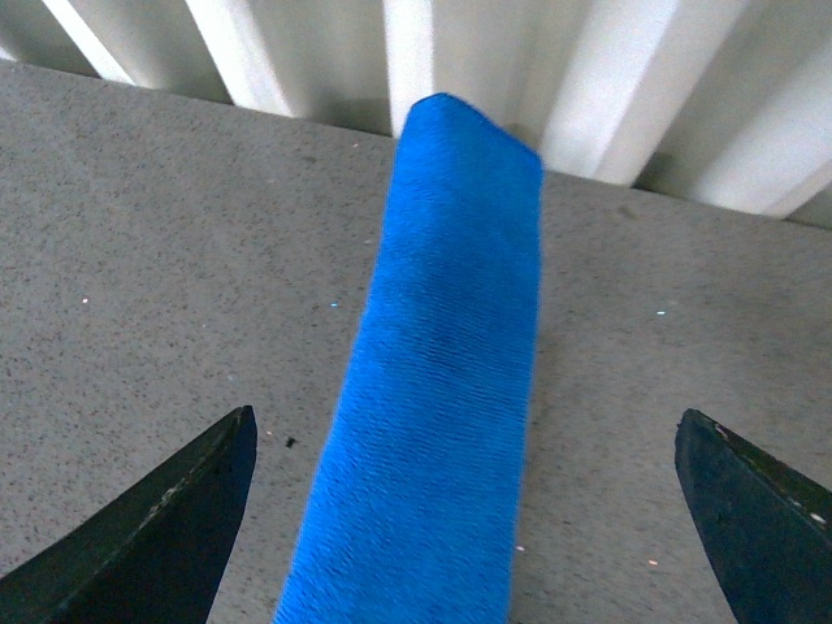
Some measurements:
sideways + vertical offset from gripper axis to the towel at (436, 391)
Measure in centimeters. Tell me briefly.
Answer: Move the gripper 0.1 centimeters right and 8.5 centimeters down.
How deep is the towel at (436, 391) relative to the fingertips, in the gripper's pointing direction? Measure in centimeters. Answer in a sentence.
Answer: The forward offset of the towel at (436, 391) from the gripper's fingertips along the tool axis is 12.0 centimeters.
